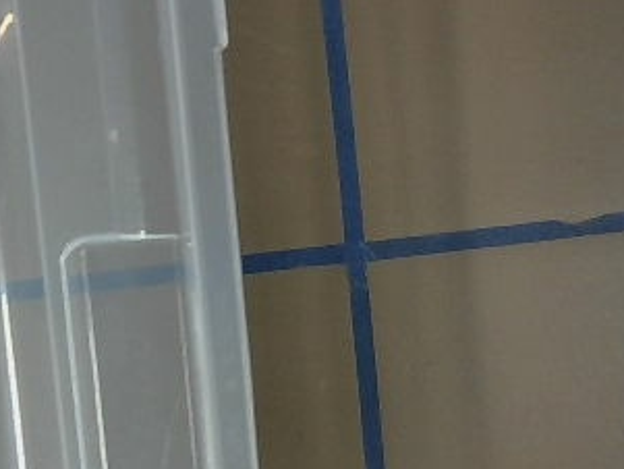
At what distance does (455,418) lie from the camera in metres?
0.493

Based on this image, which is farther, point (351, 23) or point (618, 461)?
point (618, 461)

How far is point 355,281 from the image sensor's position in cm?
47.9

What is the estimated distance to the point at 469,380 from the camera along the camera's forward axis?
49.3cm

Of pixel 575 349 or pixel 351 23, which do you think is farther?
pixel 575 349

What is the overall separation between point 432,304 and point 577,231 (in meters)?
0.079

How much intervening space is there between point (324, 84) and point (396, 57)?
37 mm

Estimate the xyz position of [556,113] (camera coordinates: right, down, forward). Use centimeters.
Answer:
(11.7, -5.8, 49.0)

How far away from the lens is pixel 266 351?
474mm

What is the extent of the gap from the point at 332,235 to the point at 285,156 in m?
0.045

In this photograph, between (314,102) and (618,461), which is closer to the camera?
(314,102)

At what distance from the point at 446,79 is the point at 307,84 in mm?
67

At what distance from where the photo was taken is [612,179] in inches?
19.58

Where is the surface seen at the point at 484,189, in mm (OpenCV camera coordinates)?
(83, -21, 486)

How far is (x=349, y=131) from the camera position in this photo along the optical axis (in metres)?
0.473

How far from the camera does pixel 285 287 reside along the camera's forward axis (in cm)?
47.3

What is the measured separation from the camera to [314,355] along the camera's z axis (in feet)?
1.569

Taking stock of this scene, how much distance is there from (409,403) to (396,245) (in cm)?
7.9

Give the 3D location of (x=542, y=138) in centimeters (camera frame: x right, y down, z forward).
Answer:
(11.0, -4.6, 48.9)

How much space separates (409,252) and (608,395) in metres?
0.126

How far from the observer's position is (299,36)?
465 mm
